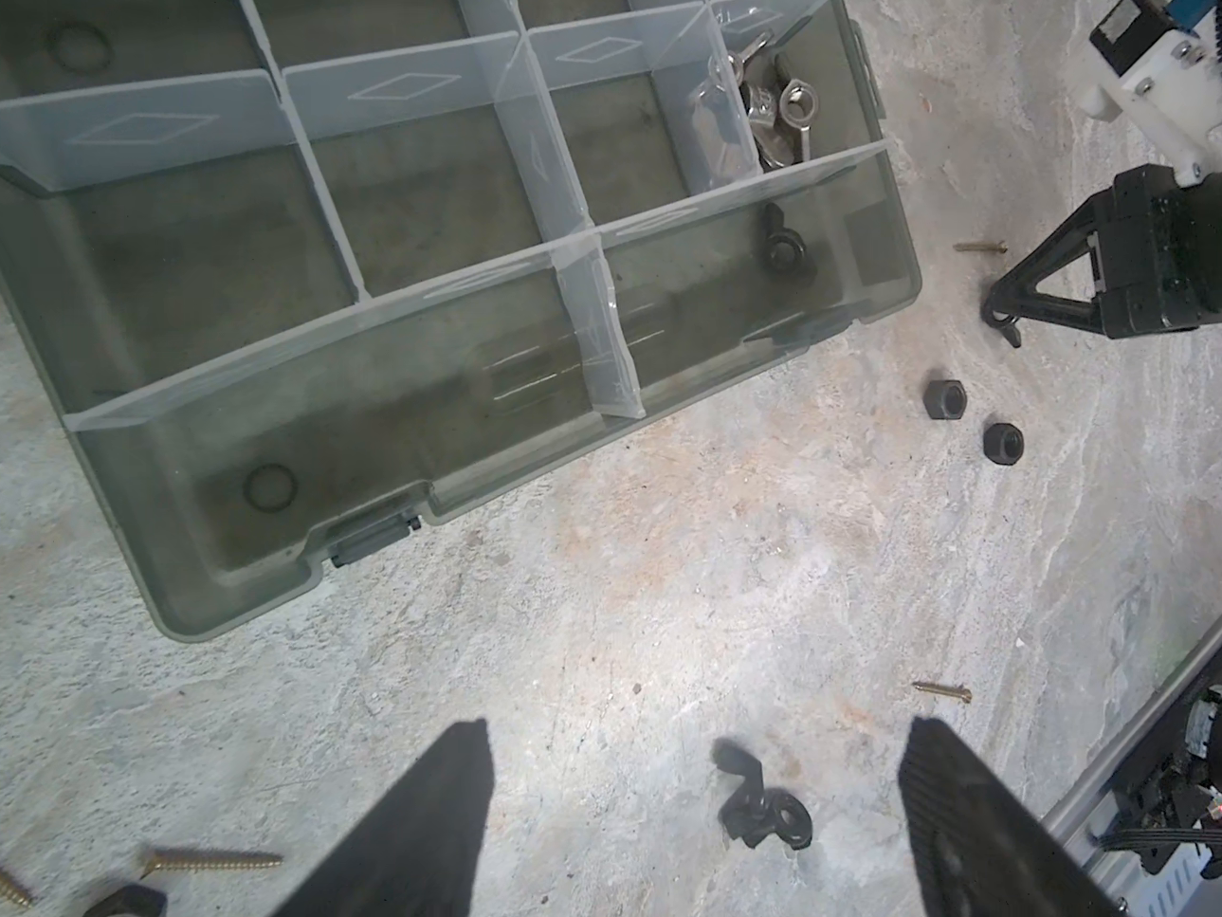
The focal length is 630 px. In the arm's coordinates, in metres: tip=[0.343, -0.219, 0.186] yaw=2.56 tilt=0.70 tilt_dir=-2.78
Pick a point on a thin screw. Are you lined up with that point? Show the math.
Thin screw: at (163, 858)
Spot straight below the gripper: (490, 562)
Gap right in the image ≈ -0.100 m
Gap up in the image ≈ -0.080 m
Image right, in the arm's axes = (cos(yaw), sin(yaw)) = (cos(2.56), sin(2.56)) = (-0.836, 0.549)
Image up, in the arm's axes = (-sin(yaw), cos(yaw)) = (-0.549, -0.836)
Move = gap right × image right + gap up × image up = -0.100 × (-0.836, 0.549) + (-0.080) × (-0.549, -0.836) = (0.128, 0.012) m
Target = tip + move = (0.343, -0.219) + (0.128, 0.012) = (0.471, -0.207) m
Length of the move = √(0.128² + 0.012²) = 0.129 m
Lined up (within 0.02 m)? 0.129 ≥ 0.02, so no
